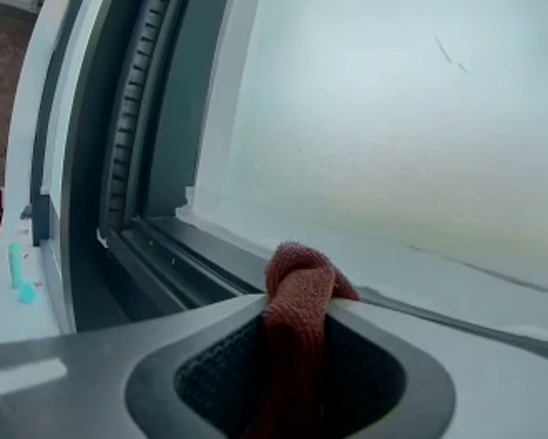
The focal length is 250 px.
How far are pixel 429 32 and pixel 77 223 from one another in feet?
1.13

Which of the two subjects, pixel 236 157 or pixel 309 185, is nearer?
pixel 309 185

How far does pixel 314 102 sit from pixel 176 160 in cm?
15.2

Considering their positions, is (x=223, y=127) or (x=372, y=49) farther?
(x=223, y=127)

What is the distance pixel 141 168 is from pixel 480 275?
0.910ft

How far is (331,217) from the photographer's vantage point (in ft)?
0.56

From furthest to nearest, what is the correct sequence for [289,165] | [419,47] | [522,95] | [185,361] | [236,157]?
[236,157]
[289,165]
[419,47]
[522,95]
[185,361]

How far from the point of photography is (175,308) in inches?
5.78

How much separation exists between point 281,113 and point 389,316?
0.545 feet

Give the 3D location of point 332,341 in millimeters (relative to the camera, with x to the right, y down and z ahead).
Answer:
(21, 45, 88)

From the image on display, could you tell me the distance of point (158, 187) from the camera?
0.24m

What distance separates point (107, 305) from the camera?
269mm

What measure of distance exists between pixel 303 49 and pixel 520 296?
0.23m

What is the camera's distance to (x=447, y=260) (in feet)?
0.41

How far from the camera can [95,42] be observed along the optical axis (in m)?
0.19

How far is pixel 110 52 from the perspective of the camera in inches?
7.60

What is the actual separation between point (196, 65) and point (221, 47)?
38 mm

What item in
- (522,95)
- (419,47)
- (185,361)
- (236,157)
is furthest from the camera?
(236,157)

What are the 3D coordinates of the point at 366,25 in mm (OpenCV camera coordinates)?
(65, -137, 139)

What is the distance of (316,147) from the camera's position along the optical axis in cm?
17.5

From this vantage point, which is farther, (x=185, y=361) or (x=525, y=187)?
(x=525, y=187)

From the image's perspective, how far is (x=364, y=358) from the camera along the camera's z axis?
0.08m

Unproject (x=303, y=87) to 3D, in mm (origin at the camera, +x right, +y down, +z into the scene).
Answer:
(22, -103, 177)
